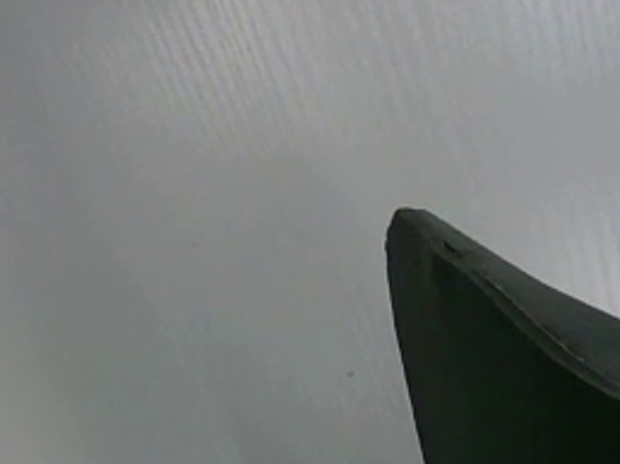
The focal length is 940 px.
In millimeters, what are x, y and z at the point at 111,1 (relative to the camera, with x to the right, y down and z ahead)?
(-56, -65, 257)

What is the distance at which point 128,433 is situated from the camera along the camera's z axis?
0.33 meters

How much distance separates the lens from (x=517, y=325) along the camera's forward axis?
101 mm

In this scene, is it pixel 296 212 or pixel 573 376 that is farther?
pixel 296 212

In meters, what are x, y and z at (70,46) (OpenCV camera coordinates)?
(-0.068, -0.053, 0.260)

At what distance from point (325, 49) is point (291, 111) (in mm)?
22

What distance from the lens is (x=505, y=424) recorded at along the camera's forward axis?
10.5 centimetres

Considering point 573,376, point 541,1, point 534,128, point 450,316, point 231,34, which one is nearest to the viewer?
point 573,376

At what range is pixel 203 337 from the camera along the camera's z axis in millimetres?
319

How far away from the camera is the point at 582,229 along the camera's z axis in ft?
1.11

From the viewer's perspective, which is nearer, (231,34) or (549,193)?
(231,34)

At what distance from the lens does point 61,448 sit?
1.071 feet

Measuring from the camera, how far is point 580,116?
315mm

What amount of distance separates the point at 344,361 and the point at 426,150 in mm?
81

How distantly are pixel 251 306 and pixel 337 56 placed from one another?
8.9cm

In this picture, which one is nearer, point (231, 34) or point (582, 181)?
point (231, 34)

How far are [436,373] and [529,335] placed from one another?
0.109 feet

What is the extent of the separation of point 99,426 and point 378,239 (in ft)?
0.38

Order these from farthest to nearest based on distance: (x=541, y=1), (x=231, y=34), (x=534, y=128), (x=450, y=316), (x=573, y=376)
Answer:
(x=534, y=128)
(x=541, y=1)
(x=231, y=34)
(x=450, y=316)
(x=573, y=376)

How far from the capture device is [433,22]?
28.6 cm

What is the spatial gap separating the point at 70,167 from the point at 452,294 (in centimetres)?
18.2

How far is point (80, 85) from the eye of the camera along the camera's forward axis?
0.873ft

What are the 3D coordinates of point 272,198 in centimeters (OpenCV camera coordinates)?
(-1.2, -1.1, 30.1)
